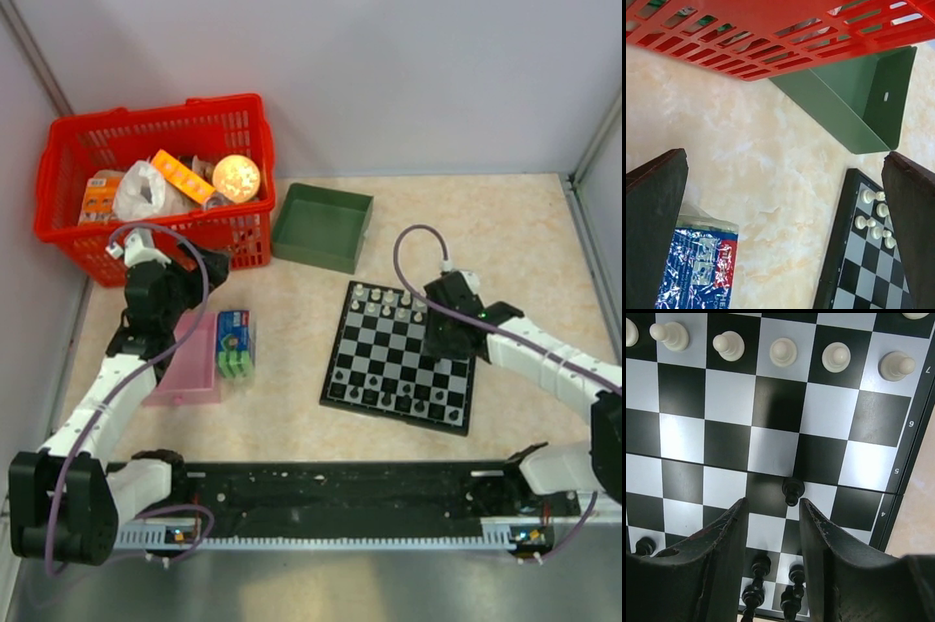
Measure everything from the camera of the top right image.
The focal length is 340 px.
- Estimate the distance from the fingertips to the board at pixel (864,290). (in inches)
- 13.1 inches
